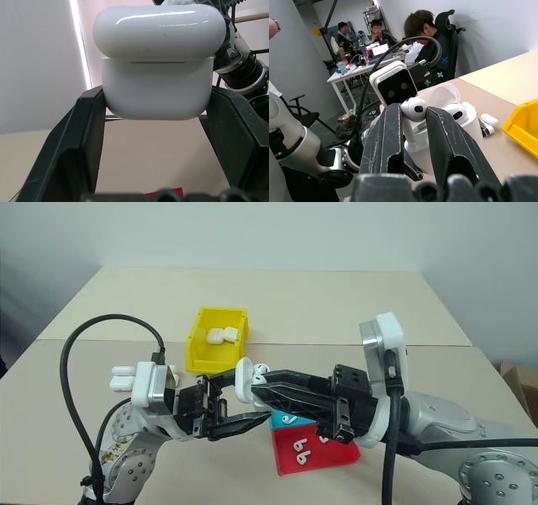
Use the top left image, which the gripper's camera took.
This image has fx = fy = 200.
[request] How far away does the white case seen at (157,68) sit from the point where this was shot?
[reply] ~85 mm
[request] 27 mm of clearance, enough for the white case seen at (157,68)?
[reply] no
